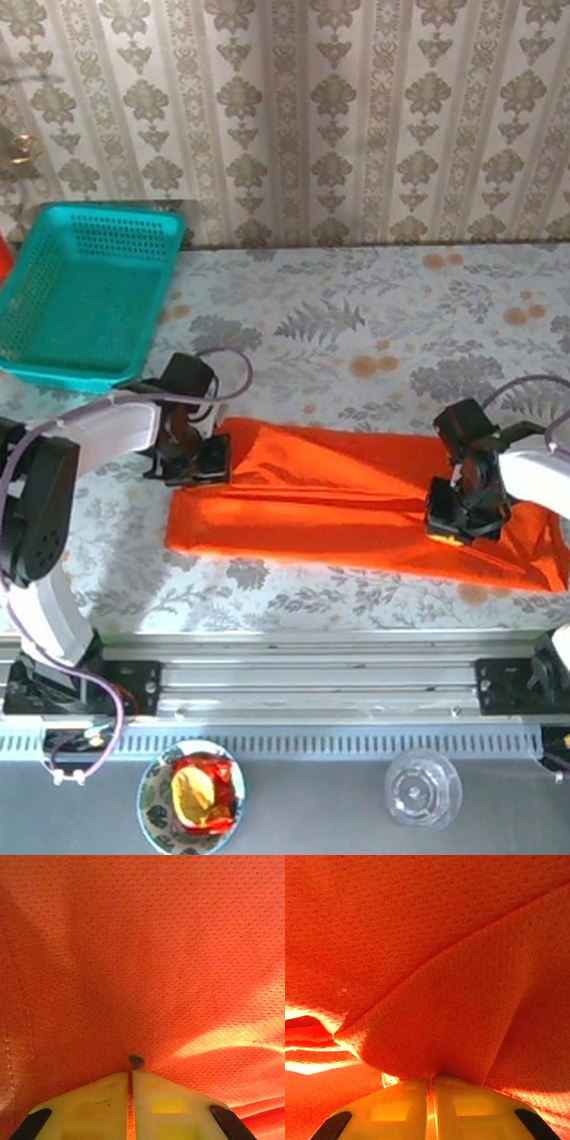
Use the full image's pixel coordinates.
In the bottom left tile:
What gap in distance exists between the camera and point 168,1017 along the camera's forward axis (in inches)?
3.28

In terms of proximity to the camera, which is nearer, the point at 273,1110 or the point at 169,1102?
the point at 169,1102

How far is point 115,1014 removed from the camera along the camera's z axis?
0.08 m

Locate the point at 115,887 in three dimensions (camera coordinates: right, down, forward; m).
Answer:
(-0.008, -0.031, 0.065)

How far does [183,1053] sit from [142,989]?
32 millimetres

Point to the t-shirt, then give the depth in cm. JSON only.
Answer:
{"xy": [142, 962], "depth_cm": 7.4}

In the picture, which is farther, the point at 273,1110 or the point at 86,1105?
the point at 273,1110

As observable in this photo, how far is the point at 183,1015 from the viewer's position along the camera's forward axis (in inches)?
3.29

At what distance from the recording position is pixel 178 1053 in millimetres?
90

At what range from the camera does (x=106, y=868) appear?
62 mm

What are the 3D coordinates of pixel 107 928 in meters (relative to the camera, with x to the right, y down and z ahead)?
(-0.011, -0.021, 0.069)

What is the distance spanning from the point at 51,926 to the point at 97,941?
1.4 centimetres

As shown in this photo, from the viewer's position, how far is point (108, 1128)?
5.5 centimetres

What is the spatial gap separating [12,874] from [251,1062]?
0.351 ft

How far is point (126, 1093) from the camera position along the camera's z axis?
0.238ft

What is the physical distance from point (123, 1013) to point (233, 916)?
47 millimetres

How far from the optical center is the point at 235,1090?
0.10 metres

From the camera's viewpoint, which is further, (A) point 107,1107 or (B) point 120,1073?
(B) point 120,1073
